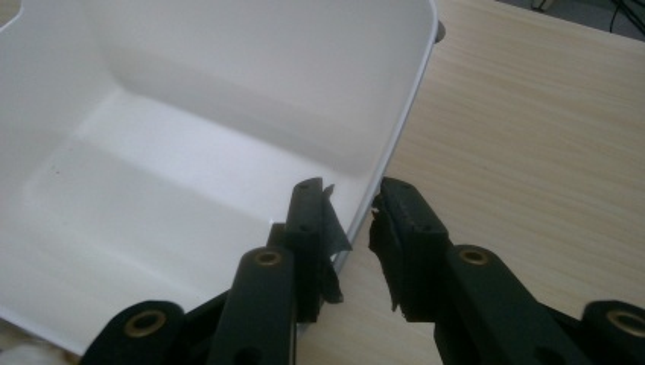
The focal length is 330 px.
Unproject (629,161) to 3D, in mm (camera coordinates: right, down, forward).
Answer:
(267, -18, 285)

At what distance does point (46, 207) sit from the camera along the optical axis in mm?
246

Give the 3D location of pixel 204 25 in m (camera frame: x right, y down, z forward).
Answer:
(-0.084, -0.112, 0.235)

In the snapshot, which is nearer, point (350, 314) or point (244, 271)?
point (244, 271)

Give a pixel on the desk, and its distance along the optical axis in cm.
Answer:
(533, 137), 29.4 cm

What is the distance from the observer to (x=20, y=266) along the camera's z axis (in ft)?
0.722

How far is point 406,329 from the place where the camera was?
0.217 metres

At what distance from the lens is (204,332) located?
2.48 inches

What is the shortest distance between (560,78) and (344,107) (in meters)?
0.246

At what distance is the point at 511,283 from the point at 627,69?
0.413 m

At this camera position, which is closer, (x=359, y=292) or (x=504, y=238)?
(x=359, y=292)

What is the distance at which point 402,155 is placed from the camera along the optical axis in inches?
11.05

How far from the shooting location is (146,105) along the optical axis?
286 mm

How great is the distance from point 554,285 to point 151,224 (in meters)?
0.296

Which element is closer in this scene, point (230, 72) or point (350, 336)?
point (350, 336)

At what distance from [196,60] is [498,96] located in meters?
0.272

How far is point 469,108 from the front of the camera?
0.306 m

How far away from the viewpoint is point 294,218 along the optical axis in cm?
8.1
